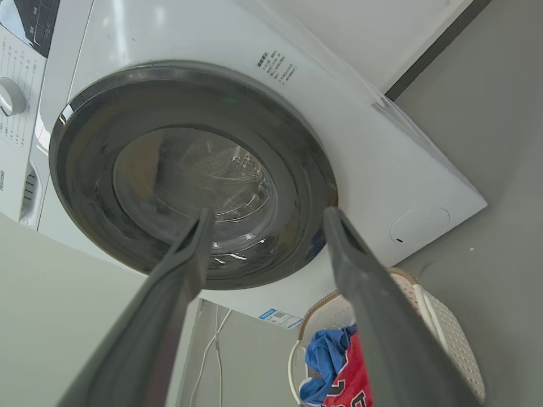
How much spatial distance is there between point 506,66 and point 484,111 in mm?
126

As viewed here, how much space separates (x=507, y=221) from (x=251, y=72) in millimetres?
527

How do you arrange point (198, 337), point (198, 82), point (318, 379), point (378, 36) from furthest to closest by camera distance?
point (198, 337), point (378, 36), point (318, 379), point (198, 82)

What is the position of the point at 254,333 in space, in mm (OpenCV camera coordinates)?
(-68, 494, 1058)

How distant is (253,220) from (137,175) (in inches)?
9.48

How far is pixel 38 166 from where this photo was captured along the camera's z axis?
482 mm

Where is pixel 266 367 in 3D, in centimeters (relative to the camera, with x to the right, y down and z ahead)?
(-1.8, 53.4, 90.9)

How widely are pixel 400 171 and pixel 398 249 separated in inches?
8.12

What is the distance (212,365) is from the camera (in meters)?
1.225

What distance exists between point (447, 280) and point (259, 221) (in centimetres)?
39.3

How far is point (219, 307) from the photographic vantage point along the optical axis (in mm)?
1448

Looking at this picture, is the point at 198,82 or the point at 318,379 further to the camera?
the point at 318,379

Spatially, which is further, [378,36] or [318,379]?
[378,36]

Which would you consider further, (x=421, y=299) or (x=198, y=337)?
(x=198, y=337)

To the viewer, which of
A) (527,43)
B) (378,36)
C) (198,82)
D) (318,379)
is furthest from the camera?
(378,36)

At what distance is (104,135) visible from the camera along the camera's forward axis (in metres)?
0.407

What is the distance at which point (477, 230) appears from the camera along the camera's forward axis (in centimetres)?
55.4

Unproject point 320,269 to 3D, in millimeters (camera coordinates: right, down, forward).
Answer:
(111, 152, 642)

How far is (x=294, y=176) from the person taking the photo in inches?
16.99

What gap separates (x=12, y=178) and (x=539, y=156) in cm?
99.3

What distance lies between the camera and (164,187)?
55.0 cm

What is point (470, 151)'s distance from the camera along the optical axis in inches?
25.33

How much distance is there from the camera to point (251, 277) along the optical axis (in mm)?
610
